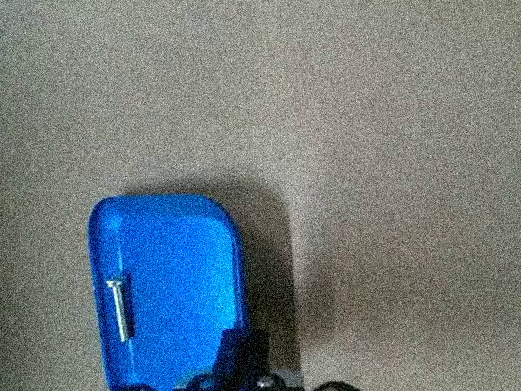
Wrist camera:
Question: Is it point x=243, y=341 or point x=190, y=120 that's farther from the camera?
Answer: Point x=190, y=120, it's more distant.

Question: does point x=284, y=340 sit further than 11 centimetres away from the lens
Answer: Yes

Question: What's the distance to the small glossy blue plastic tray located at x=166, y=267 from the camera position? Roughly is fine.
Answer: Roughly 17 centimetres from the viewpoint.

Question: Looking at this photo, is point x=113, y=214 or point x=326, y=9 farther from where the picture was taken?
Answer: That's point x=113, y=214.

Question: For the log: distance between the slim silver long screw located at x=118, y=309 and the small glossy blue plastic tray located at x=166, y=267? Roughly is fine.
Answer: They're about 3 centimetres apart.

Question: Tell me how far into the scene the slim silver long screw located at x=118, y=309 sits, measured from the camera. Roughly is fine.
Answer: Close to 18 centimetres.

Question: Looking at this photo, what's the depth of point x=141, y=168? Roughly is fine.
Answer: It's roughly 18 centimetres from the lens.

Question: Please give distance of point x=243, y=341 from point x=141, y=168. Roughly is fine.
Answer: ~9 centimetres

